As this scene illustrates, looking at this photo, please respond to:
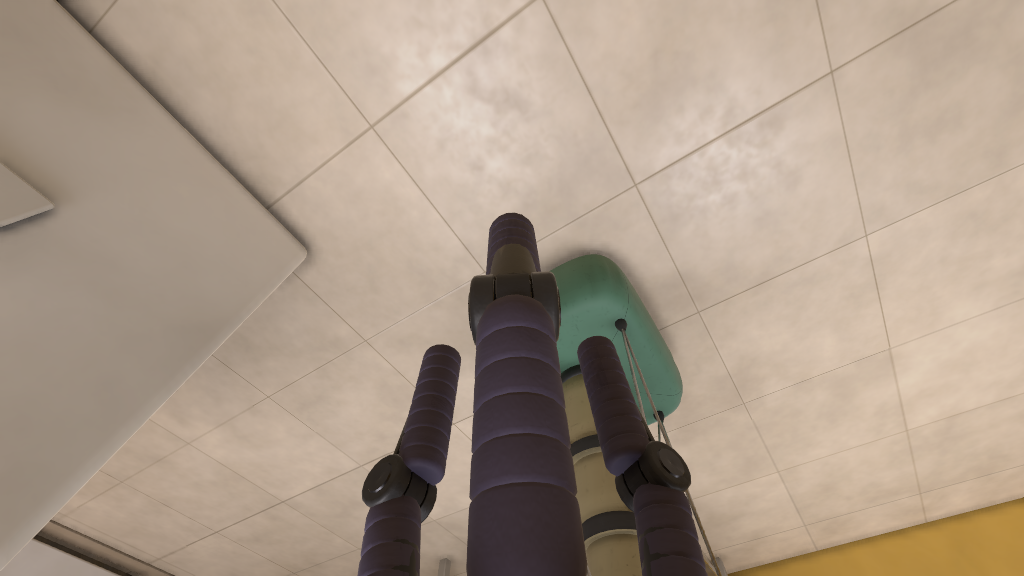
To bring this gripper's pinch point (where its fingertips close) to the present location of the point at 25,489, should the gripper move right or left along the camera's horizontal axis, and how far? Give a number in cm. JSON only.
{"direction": "left", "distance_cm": 56.5}

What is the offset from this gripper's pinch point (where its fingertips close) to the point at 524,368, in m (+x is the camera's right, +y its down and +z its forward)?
(0.000, -0.005, -0.074)

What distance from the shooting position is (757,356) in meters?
1.26

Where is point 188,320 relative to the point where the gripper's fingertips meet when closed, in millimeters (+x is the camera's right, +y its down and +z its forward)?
(-576, 41, 583)

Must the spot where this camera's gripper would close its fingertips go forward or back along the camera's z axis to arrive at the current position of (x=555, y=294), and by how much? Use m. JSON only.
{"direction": "back", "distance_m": 0.060}

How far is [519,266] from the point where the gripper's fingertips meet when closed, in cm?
5.2

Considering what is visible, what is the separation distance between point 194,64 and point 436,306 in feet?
2.52

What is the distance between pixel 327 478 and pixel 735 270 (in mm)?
1655

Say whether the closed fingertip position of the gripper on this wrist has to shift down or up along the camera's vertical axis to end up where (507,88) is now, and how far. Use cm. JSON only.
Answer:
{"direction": "up", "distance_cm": 45.1}

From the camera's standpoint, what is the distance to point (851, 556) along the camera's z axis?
1.79m

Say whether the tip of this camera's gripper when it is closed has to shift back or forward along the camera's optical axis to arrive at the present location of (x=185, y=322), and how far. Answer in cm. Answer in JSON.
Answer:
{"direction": "forward", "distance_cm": 57.7}

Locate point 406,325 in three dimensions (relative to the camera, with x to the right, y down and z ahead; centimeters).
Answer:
(-31.8, 11.3, 121.2)

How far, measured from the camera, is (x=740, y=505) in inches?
66.39

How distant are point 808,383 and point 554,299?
1.61m

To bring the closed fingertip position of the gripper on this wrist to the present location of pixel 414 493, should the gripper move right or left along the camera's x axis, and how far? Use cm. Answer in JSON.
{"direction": "left", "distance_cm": 2.8}

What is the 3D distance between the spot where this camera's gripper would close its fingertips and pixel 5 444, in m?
0.70

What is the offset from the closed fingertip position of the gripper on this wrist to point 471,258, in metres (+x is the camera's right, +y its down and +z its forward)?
(-0.112, -0.096, 0.961)

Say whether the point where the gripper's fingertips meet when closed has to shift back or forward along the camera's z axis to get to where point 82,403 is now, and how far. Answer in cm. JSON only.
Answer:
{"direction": "forward", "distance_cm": 41.1}

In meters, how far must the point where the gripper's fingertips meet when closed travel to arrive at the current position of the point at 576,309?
0.83

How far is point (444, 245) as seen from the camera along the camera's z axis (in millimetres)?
1073
